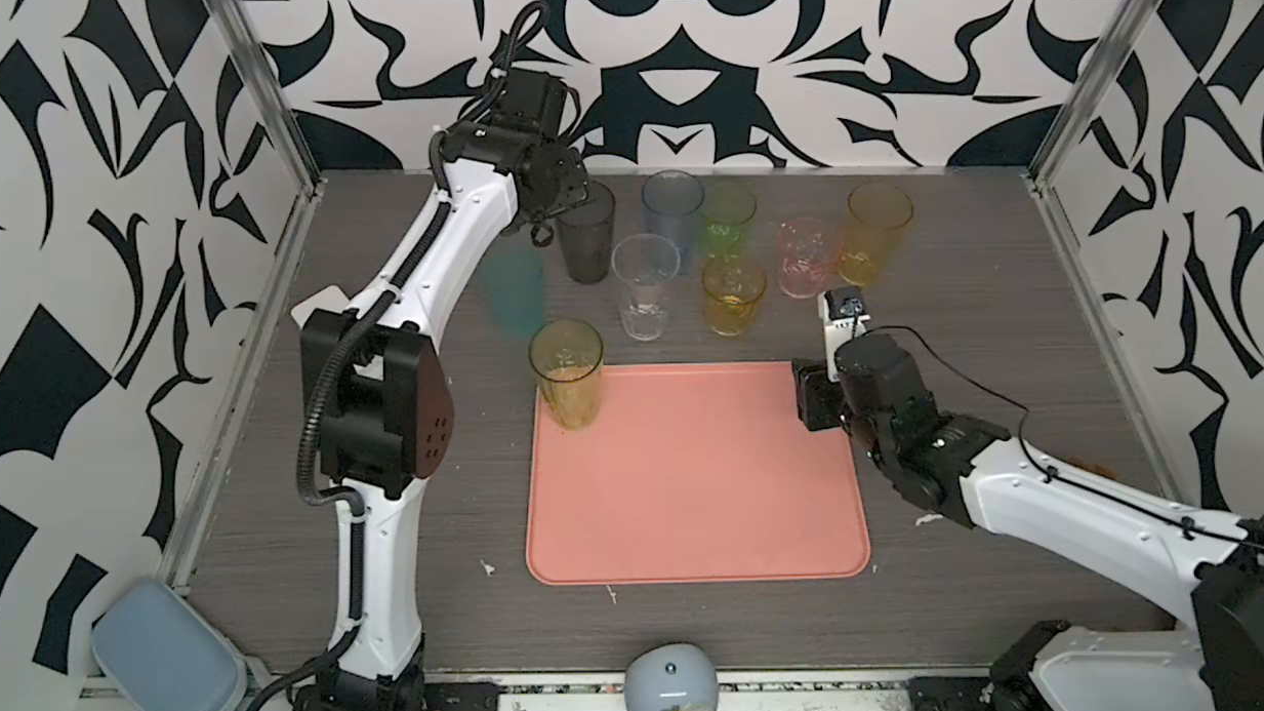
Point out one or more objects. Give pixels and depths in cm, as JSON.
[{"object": "green short glass", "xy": [727, 207], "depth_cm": 107.7}, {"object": "yellow short glass", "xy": [734, 285], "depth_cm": 105.2}, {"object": "white round timer device", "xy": [673, 688], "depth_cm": 69.8}]
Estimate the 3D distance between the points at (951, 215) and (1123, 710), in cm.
80.3
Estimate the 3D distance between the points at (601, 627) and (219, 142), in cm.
79.3
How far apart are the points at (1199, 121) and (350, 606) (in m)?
1.06
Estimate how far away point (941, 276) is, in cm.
113.0
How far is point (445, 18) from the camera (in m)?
1.08
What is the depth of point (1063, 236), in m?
1.23
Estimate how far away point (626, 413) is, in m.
1.02
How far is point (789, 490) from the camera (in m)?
0.91
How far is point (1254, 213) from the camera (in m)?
0.86
